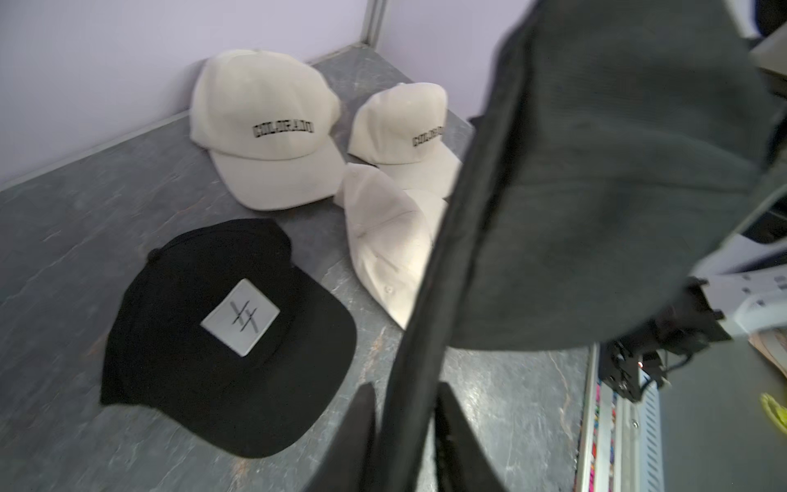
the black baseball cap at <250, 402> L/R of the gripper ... left
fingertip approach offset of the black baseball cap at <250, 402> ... 106 millimeters
